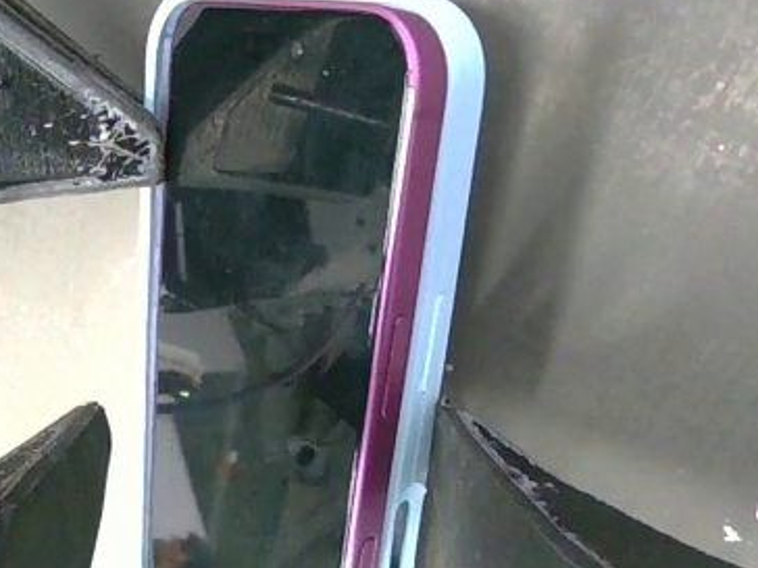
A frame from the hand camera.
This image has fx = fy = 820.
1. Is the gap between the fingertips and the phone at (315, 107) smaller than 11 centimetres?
yep
